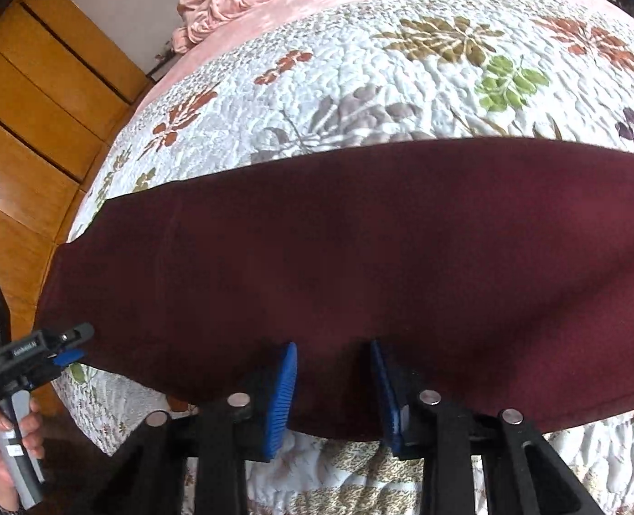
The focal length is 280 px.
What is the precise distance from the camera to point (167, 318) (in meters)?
0.148

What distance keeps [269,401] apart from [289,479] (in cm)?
7.2

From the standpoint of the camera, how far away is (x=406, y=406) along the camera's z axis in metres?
0.069

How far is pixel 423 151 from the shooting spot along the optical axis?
0.442 ft

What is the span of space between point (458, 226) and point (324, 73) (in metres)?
0.219

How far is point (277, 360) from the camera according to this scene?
0.325 feet

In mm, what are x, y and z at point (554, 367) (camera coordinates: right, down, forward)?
(97, 43, 76)

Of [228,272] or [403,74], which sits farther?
[403,74]

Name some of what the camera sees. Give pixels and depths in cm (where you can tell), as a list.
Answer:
- floral quilt [425, 64]: 18.9 cm
- maroon pants [379, 255]: 12.0 cm
- wooden wardrobe [29, 100]

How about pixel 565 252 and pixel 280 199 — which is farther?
pixel 280 199

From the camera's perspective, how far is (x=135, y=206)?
0.715ft

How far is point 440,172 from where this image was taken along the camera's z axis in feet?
0.408

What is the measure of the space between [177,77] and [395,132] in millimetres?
773

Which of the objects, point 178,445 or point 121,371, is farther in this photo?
point 121,371

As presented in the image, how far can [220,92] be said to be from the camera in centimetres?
33.3

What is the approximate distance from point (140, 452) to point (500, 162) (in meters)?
0.187

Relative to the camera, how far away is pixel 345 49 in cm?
24.7

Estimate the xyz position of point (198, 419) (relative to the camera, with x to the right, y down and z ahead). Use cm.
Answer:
(-3.4, 4.5, 6.4)
